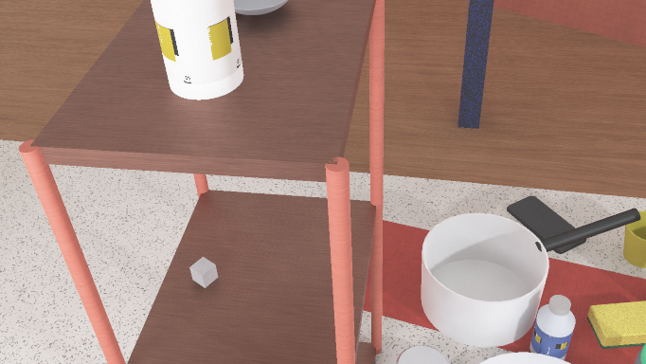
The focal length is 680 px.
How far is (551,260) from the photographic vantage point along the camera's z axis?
50.07 inches

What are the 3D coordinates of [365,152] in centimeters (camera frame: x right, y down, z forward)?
(17.4, -12.4, 283.1)

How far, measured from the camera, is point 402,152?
9.249ft

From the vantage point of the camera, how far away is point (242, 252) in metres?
0.86

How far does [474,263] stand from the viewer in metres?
1.27

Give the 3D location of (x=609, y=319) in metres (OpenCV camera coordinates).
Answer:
(0.459, 0.221, 1.127)

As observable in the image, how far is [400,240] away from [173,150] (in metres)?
0.86

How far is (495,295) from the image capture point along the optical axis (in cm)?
121.0

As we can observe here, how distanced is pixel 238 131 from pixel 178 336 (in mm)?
335

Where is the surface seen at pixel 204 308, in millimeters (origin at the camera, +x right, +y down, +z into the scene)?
(-140, 148, 797)

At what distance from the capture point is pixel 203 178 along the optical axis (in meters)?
0.94

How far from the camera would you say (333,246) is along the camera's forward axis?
0.54m

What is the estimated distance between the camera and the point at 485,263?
1268mm

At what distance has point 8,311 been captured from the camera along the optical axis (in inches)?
48.55
